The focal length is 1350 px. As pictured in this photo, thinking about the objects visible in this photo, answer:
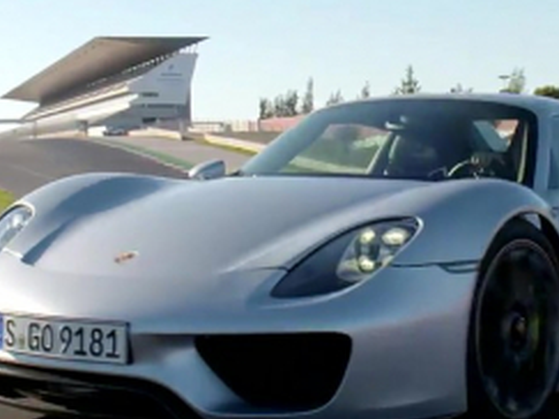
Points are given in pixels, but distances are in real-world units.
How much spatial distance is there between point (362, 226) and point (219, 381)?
2.15 ft

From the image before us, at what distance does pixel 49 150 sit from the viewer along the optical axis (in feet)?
175

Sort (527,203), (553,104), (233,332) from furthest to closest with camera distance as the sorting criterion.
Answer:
1. (553,104)
2. (527,203)
3. (233,332)

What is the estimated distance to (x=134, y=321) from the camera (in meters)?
3.57

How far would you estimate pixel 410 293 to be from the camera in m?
3.71

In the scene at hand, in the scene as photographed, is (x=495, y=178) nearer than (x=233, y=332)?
No

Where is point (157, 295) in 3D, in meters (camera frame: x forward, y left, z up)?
(3.65, 0.32, -0.23)

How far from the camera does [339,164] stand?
5.11m

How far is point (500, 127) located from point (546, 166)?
281 mm

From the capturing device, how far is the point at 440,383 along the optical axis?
3756 millimetres

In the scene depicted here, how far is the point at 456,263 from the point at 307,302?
1.72ft

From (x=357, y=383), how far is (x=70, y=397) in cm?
76

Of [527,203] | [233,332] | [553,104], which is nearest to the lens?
[233,332]

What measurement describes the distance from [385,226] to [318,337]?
0.49 metres

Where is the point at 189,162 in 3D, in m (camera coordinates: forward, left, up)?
(44.61, 2.91, 1.55)

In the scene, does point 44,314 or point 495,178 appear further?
point 495,178

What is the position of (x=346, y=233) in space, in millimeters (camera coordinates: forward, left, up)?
(3881, -193, -69)

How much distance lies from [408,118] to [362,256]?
1495 mm

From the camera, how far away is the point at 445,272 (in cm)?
383

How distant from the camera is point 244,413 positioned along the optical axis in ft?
11.6

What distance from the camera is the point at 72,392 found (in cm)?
362

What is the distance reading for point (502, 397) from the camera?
407cm

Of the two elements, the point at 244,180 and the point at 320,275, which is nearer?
the point at 320,275
